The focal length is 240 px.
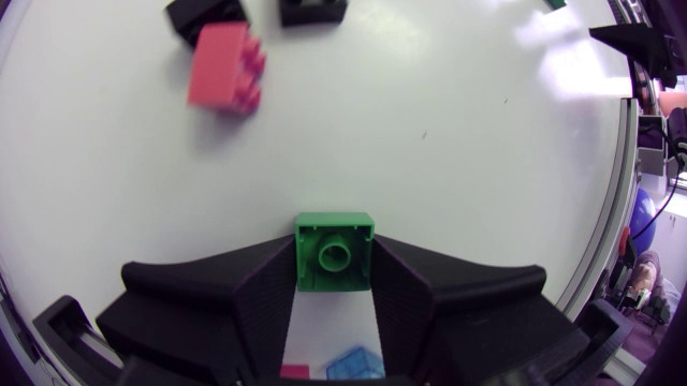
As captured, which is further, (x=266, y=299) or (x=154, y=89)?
(x=154, y=89)

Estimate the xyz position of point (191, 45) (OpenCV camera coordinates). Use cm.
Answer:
(-6.2, -5.7, 8.4)

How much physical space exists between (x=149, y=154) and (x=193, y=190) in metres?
0.03

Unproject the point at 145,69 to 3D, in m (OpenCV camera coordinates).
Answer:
(-0.105, -0.059, 0.098)

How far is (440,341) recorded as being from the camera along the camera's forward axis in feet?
0.12

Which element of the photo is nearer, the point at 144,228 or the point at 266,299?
the point at 266,299

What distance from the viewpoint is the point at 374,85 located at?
4.42 inches

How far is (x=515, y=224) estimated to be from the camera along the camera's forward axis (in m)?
0.13

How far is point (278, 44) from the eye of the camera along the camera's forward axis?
105mm

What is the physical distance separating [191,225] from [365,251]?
0.09 meters

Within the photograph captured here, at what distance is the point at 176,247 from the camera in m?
0.11

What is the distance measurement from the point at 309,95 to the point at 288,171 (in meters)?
0.04

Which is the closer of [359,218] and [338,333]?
[359,218]

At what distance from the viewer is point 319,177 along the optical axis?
0.376 feet

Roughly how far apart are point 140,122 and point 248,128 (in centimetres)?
6.7

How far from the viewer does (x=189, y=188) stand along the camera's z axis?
0.356 ft

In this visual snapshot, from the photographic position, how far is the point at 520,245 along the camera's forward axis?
0.14 m
